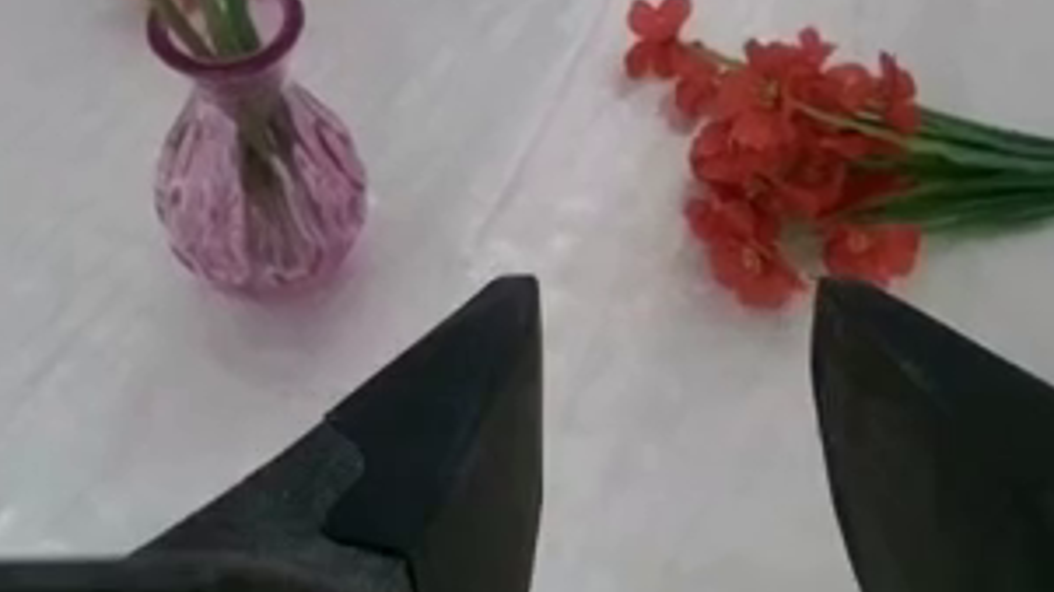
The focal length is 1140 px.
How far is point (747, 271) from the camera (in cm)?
36.7
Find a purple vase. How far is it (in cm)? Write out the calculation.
Pixel: (264, 183)
Edge pixels: (154, 176), (328, 111)
Size in the image = √((328 - 154)² + (176 - 111)²) = 186 px
True size ≈ 5.2 cm
Depth = focal length · true size / size in the image = 1140 · 5.2 / 186 = 31.9 cm
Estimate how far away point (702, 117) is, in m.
0.41
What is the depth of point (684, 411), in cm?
34.4
